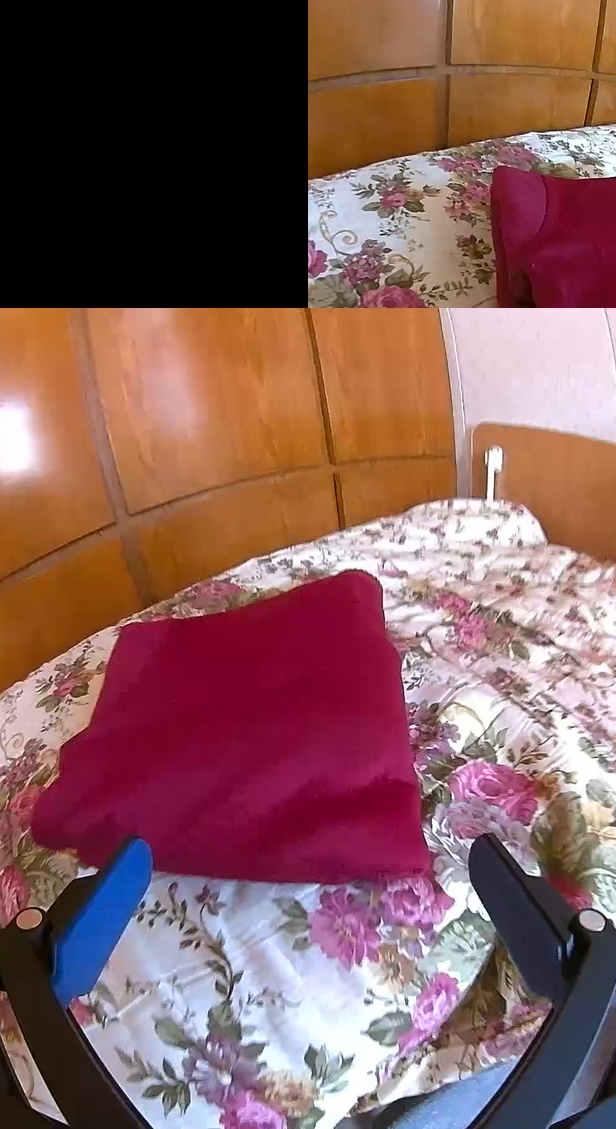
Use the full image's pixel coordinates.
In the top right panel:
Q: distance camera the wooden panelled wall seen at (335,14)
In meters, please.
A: 0.477 m
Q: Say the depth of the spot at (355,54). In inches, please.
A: 20.3 in
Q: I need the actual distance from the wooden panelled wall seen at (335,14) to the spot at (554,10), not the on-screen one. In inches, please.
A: 16.8 in
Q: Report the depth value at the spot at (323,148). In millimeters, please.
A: 542 mm
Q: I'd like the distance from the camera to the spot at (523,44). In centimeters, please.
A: 65.2 cm
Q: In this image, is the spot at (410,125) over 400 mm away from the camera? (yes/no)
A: Yes
